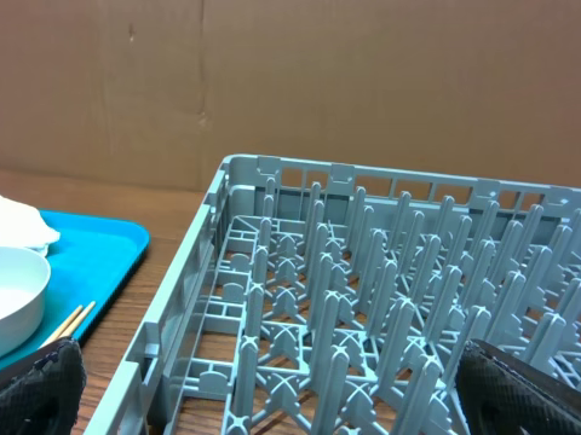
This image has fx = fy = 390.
What depth does the camera see pixel <386, 154> at? [centimeters] Answer in JSON.
Answer:
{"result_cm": 59.2}
How far from the camera would you say pixel <573, 383> is? [centimeters] Answer in JSON.
Answer:
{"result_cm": 33.0}
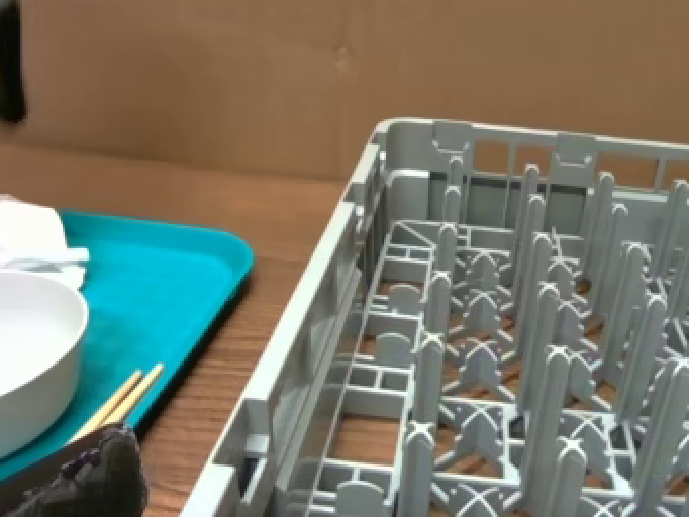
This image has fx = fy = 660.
What depth does the camera see pixel <316, 415> at? [centimeters] Answer in JSON.
Answer:
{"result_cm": 29.7}
How far from the camera would you say pixel <261, 511> is? [centimeters] Answer in JSON.
Answer:
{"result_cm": 24.0}
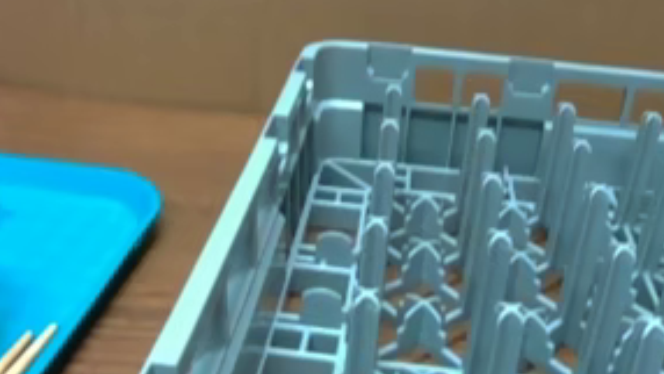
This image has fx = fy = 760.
What depth does the camera see pixel <658, 49> at? [centimeters] Answer in JSON.
Answer:
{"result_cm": 56.2}
How far from the camera would you say pixel <205, 305> is? [centimeters] Answer in JSON.
Answer:
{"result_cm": 25.3}
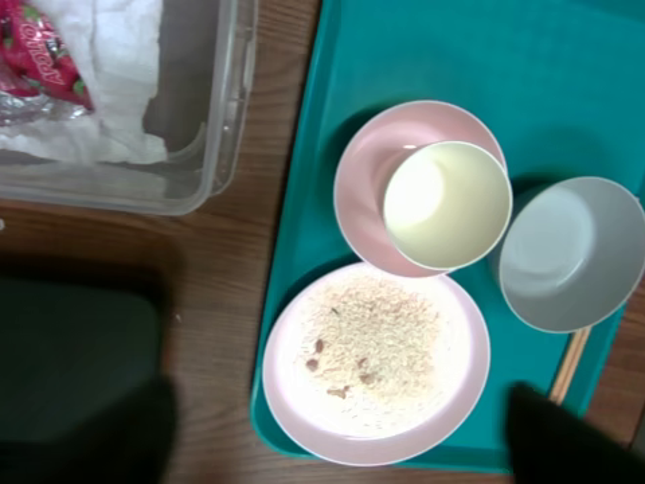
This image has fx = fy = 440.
What depth does the camera see pixel <448, 108> at? [centimeters] Answer in JSON.
Answer:
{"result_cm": 27.4}
How far from the camera would you say pixel <636, 237> is? [centimeters] Answer in JSON.
Answer:
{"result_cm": 31.5}
